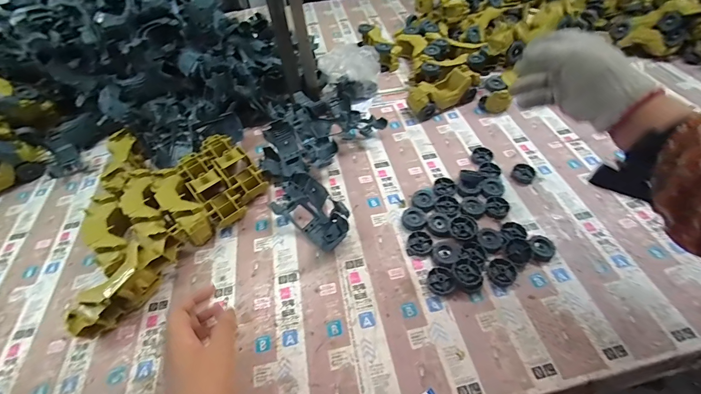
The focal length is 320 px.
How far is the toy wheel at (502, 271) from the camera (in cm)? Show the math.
Opposite edges: (486, 273), (517, 273)
Real span ~ 4.4 cm
Span in pixels = 517 - 486 = 31 px
Distance = focal length * real span / span in pixels = 320 * 4.4 / 31 = 45.4 cm
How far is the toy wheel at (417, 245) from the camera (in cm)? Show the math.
Opposite edges: (406, 244), (433, 244)
Real span ~ 4.1 cm
Span in pixels = 433 - 406 = 27 px
Distance = focal length * real span / span in pixels = 320 * 4.1 / 27 = 48.6 cm
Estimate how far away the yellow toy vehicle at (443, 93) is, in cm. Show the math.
Opposite edges: (408, 106), (479, 77)
Real span ~ 16.4 cm
Span in pixels = sqrt((479 - 408)**2 + (106 - 77)**2) = 77 px
Distance = focal length * real span / span in pixels = 320 * 16.4 / 77 = 68.2 cm
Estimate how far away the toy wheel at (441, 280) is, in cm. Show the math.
Opposite edges: (426, 282), (455, 282)
Real span ~ 4.2 cm
Span in pixels = 455 - 426 = 29 px
Distance = focal length * real span / span in pixels = 320 * 4.2 / 29 = 46.3 cm
